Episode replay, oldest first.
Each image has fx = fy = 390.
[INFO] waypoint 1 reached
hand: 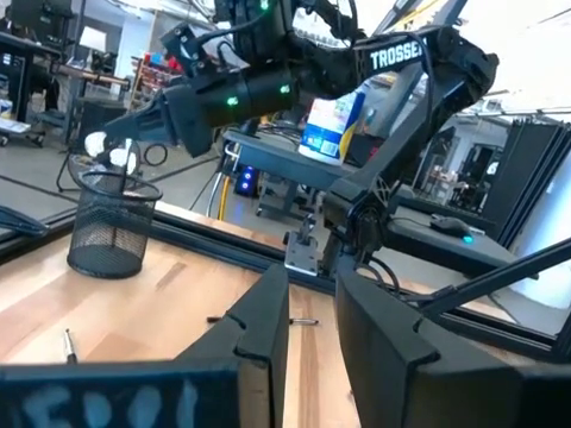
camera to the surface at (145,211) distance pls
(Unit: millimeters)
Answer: 430 mm.
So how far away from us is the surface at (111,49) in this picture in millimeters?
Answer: 4180 mm.
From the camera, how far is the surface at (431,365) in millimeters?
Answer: 58 mm.
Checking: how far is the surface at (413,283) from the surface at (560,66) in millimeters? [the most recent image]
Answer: 4192 mm.
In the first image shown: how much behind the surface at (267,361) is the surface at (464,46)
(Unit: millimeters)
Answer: 452 mm.
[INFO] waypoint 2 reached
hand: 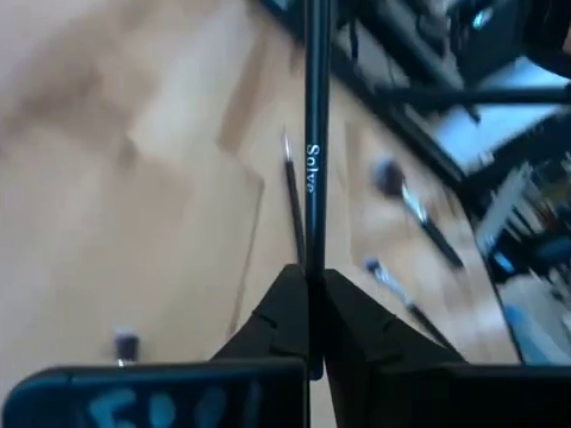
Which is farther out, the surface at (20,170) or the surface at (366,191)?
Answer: The surface at (366,191).
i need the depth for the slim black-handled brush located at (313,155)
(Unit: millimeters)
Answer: 84 mm.
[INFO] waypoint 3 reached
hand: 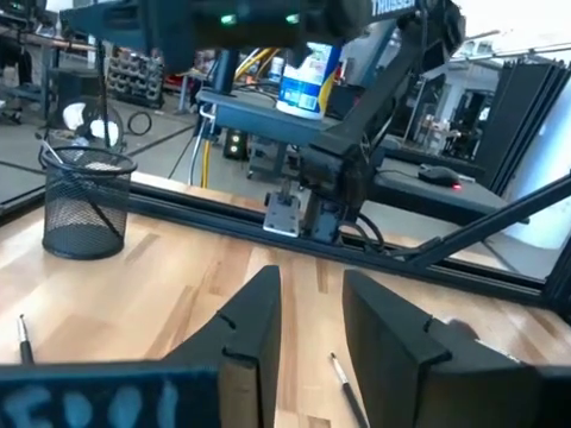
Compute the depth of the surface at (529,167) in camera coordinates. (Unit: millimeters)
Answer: 3575 mm.
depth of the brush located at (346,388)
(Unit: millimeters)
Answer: 308 mm.
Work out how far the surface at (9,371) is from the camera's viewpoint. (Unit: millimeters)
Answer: 35 mm.
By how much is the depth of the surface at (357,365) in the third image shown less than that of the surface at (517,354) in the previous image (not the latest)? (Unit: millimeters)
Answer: 338 mm.
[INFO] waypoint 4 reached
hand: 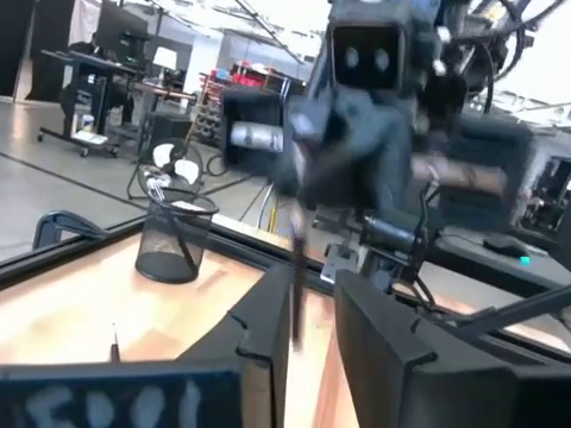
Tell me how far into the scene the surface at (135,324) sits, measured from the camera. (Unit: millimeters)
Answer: 377 mm.
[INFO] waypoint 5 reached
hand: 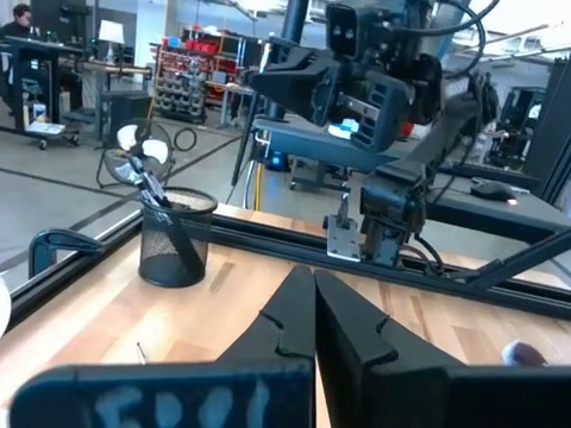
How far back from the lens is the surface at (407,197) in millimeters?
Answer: 510 mm.
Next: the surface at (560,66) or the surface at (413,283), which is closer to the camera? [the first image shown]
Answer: The surface at (413,283).
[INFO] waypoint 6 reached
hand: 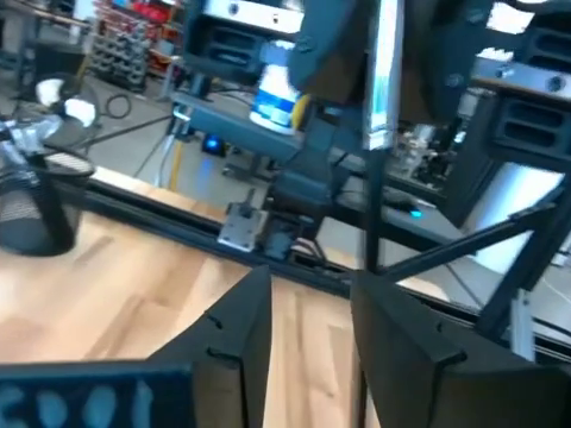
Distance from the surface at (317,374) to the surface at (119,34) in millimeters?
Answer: 4841 mm.
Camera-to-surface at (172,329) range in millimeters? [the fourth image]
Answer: 387 mm.
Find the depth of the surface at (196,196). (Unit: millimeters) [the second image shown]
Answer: 210 mm.
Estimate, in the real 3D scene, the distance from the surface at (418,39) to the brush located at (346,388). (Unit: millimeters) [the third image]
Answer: 461 mm.
